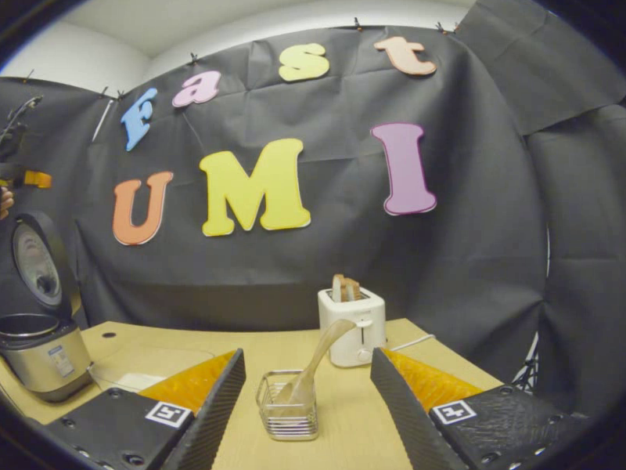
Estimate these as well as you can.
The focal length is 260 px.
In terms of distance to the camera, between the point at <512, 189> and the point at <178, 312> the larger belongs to the point at <178, 312>.
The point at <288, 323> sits 733 mm from the camera.
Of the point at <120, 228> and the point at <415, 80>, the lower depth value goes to the point at <415, 80>.
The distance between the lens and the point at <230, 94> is 822 mm.
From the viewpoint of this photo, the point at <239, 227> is 758 mm away.
